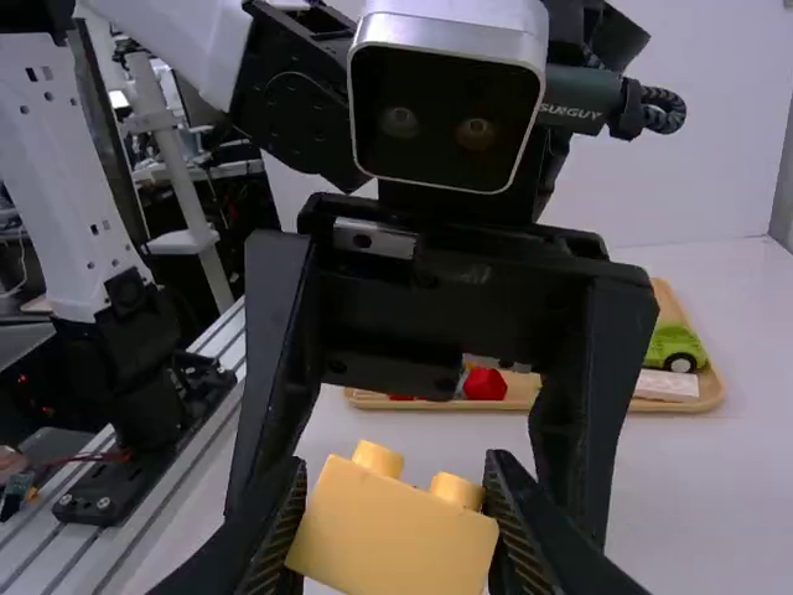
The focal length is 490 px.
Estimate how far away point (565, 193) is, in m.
0.746
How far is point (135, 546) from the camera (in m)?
0.400
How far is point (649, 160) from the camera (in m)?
0.699
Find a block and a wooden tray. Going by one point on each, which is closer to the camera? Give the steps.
Block: pixel (376, 536), depth ≈ 7.9 cm
Wooden tray: pixel (524, 384), depth ≈ 51.0 cm
Comparison: 7.9 < 51.0
Answer: block
